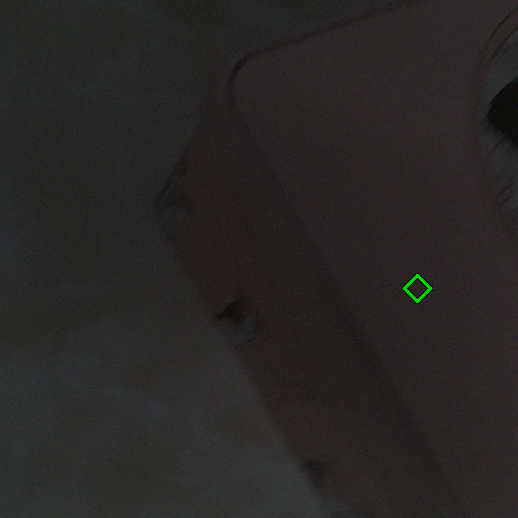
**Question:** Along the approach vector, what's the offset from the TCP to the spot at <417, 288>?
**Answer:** 2.3 inches

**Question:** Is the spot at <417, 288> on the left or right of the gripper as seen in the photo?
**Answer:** right

